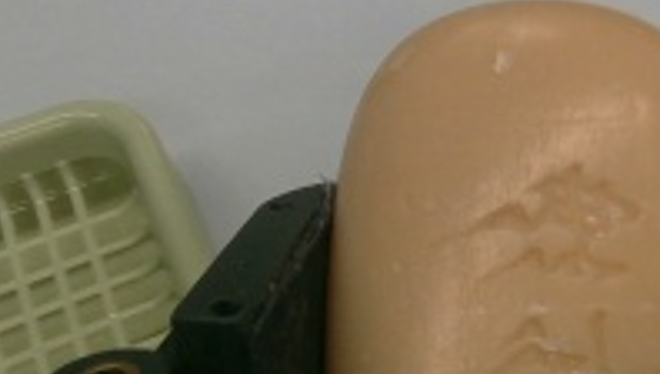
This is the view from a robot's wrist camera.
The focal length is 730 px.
What depth would a depth sensor at the camera report for point (575, 192)?
(A) 20 mm
(B) 77 mm
(C) 40 mm
Answer: B
Is point (51, 18) more remote from the camera than point (518, 151)?
(A) Yes
(B) No
Answer: A
Say the depth of point (628, 192).
(A) 76 mm
(B) 131 mm
Answer: A
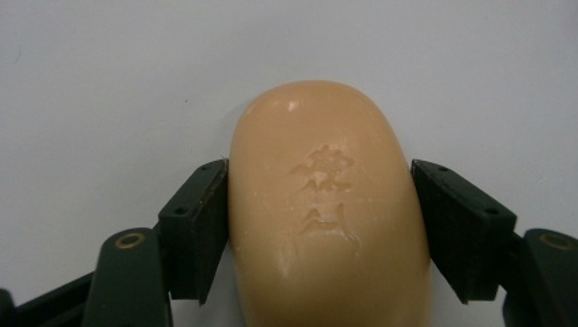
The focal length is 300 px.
What depth would a depth sensor at the camera report for point (299, 263)?
(A) 18 mm
(B) 35 mm
(C) 9 mm
(D) 70 mm
Answer: D
Is point (386, 36) more remote from the camera than point (361, 106)?
(A) Yes
(B) No
Answer: A
Say the depth of point (96, 149).
(A) 74 mm
(B) 177 mm
(C) 114 mm
(D) 274 mm
Answer: C
